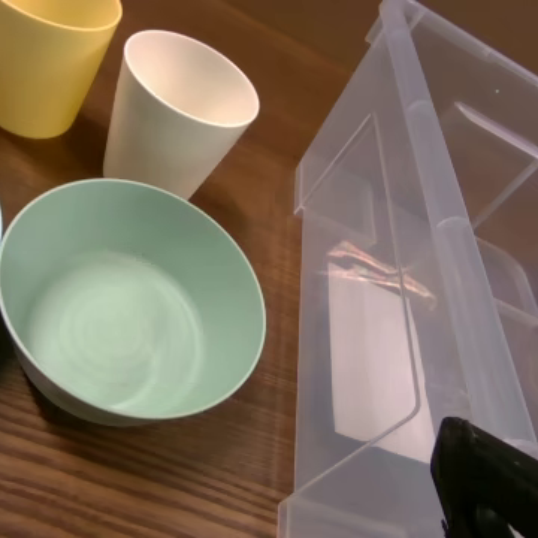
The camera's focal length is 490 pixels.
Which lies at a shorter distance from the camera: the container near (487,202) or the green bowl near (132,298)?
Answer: green bowl
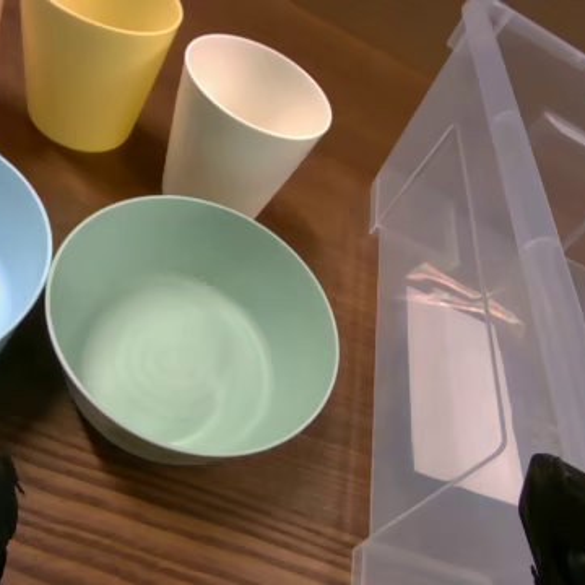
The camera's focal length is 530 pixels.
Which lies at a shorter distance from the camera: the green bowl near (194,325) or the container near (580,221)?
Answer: green bowl
